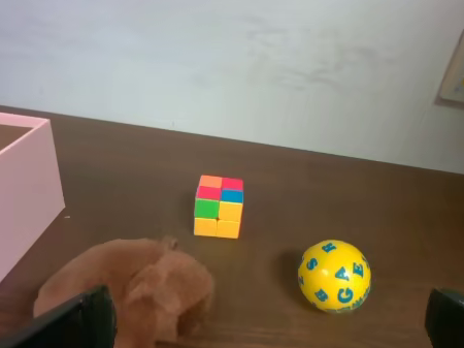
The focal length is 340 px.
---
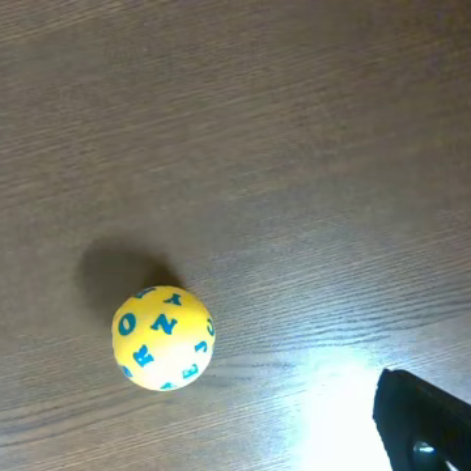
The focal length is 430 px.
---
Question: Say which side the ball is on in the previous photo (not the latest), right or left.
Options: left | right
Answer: right

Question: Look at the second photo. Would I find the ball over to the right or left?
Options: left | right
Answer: left

